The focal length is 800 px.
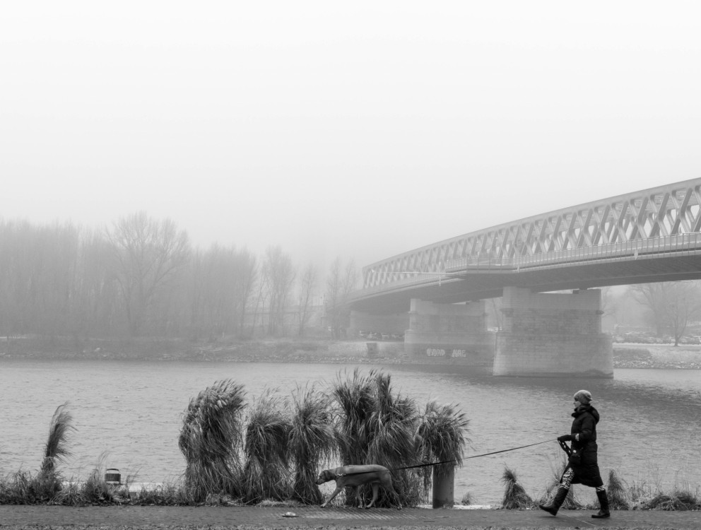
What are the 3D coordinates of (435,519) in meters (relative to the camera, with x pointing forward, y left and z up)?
(12.23, -1.30, -3.88)

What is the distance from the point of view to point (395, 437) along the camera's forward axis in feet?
45.1

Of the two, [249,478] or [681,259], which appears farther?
[681,259]

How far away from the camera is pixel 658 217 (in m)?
68.2

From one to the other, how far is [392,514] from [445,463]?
1567 mm

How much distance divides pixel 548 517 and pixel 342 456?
3631 mm

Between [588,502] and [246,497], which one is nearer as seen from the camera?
[246,497]

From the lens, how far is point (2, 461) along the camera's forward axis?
2522 centimetres

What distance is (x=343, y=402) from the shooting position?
1433 centimetres

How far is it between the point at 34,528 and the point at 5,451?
736 inches

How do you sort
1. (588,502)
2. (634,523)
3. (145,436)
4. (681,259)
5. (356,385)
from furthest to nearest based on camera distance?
(681,259) → (145,436) → (588,502) → (356,385) → (634,523)

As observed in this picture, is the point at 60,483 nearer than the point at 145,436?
Yes

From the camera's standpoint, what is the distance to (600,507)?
13.3m

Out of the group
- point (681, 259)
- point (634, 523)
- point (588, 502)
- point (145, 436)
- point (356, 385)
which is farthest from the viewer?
point (681, 259)

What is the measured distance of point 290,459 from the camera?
45.6 ft

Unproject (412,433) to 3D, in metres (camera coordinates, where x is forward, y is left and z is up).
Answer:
(13.97, -1.08, -2.93)

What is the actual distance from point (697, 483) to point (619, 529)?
1328cm

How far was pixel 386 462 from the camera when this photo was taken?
13695 mm

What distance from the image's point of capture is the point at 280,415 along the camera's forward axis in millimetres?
14148

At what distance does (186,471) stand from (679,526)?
7.85 meters

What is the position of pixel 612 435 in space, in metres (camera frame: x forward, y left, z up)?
(36.75, -11.98, -7.81)

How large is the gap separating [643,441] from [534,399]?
21796 millimetres

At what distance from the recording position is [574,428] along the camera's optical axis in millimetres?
12648
